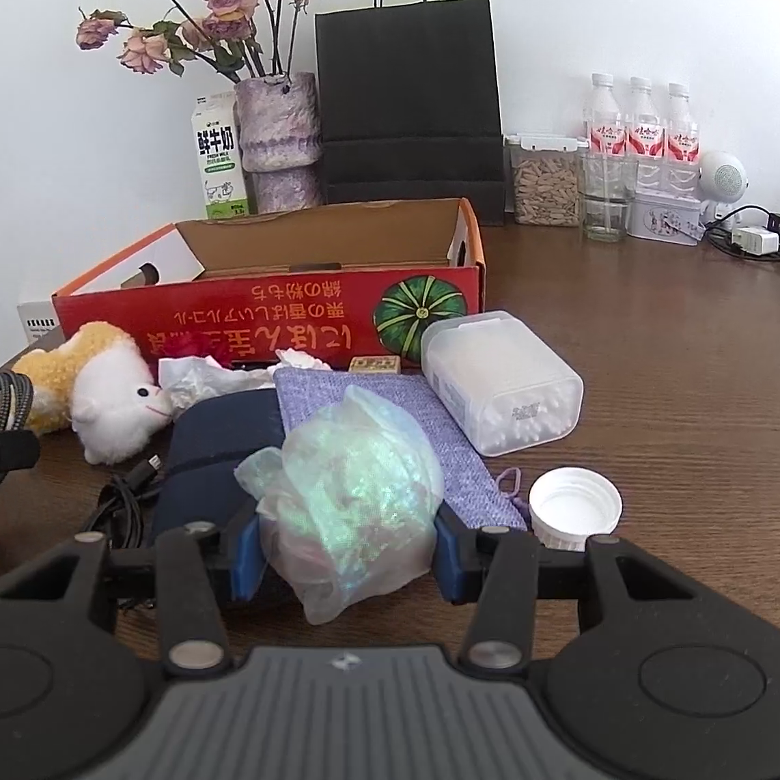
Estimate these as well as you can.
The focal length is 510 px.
Is the translucent plastic bag's width under 30 mm? Reply YES or NO.
NO
Hey, which is nearer the camera, the translucent plastic bag or the vase seen at column 276, row 109?
translucent plastic bag
For the log: distance between the vase seen at column 276, row 109 and the translucent plastic bag seen at column 348, row 497 in mm?
693
